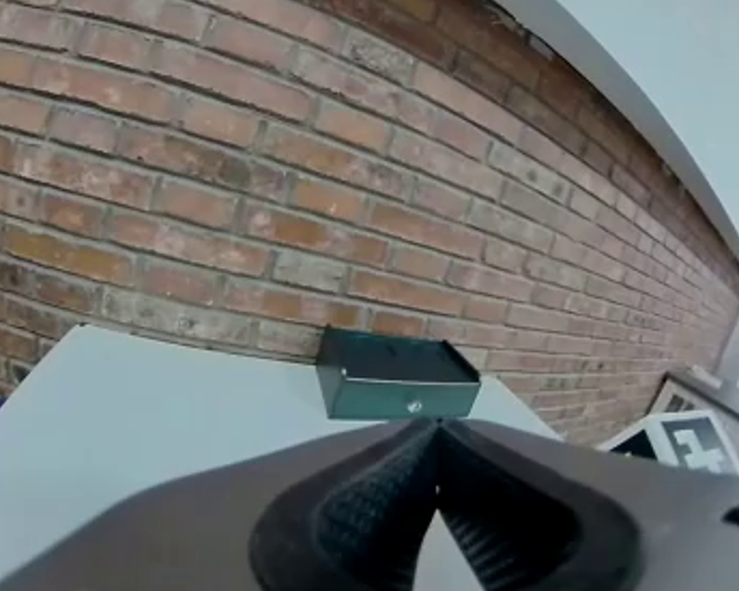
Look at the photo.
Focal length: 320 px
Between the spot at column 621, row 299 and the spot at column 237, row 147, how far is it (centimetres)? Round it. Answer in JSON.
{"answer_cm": 105}
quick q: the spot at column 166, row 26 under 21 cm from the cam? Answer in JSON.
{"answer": false}
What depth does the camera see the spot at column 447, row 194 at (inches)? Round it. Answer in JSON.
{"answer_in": 21}
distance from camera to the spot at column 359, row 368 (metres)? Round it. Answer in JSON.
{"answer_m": 0.47}
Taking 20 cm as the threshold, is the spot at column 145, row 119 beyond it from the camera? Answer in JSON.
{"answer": true}
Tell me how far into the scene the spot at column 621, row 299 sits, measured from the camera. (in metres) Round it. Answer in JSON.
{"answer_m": 0.80}
